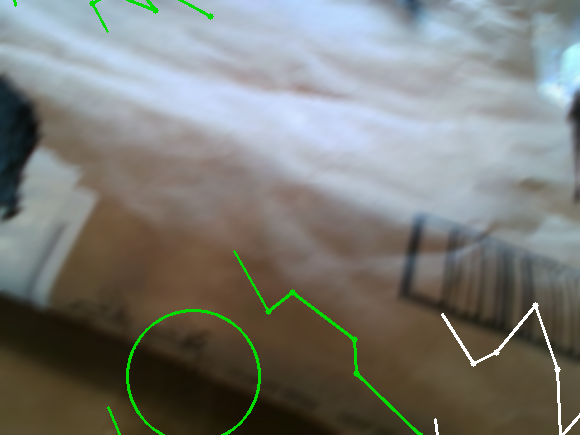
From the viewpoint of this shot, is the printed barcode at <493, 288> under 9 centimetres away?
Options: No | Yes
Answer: No
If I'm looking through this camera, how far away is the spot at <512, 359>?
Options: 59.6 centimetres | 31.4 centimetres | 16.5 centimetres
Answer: 16.5 centimetres
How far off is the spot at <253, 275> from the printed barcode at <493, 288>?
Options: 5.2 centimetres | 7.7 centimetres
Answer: 7.7 centimetres
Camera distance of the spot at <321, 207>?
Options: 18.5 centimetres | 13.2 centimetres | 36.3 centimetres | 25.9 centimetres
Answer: 18.5 centimetres
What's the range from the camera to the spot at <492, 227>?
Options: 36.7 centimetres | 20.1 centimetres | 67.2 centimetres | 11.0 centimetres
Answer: 20.1 centimetres
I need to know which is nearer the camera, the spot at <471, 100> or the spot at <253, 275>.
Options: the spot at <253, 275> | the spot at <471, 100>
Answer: the spot at <253, 275>
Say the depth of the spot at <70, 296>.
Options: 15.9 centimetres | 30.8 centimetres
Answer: 15.9 centimetres
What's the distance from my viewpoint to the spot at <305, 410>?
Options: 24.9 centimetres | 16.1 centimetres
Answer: 16.1 centimetres
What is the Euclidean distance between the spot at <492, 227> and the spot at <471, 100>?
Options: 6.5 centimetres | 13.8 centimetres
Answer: 13.8 centimetres
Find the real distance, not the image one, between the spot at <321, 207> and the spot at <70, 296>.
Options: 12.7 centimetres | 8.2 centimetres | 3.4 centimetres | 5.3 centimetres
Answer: 8.2 centimetres
